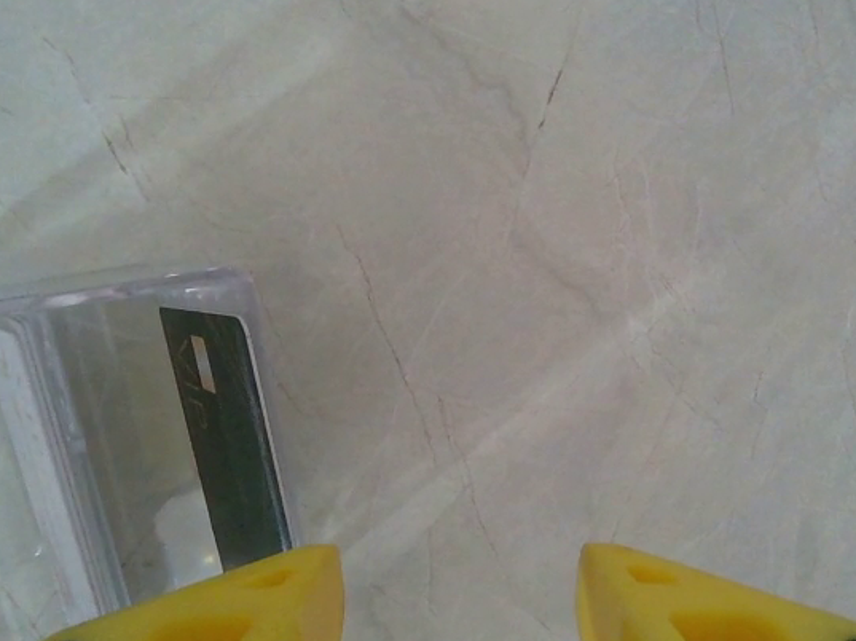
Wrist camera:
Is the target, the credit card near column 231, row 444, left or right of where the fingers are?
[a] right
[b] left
b
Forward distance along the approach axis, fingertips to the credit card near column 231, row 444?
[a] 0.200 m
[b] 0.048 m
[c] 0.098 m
b
